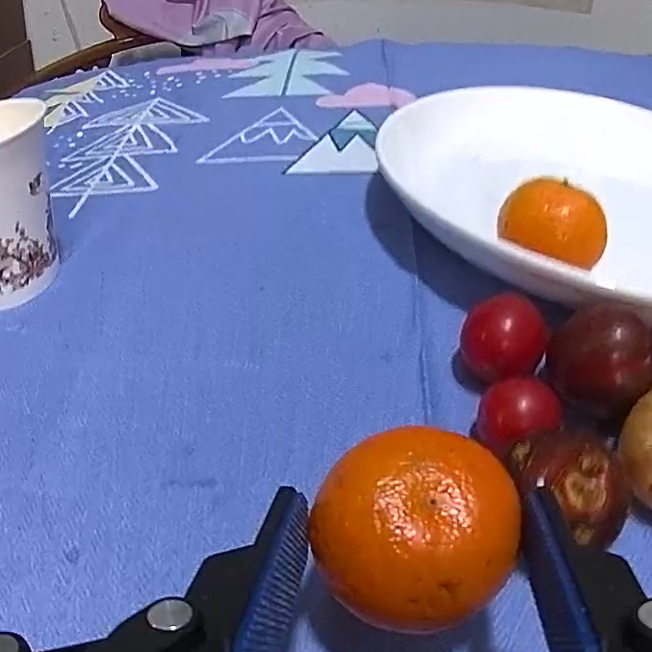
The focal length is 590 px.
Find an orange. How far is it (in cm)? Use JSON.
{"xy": [413, 520], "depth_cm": 10.8}
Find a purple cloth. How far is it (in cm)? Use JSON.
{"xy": [205, 12], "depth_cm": 90.2}
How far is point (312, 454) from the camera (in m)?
0.189
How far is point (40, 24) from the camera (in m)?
1.024
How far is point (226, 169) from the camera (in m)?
0.334
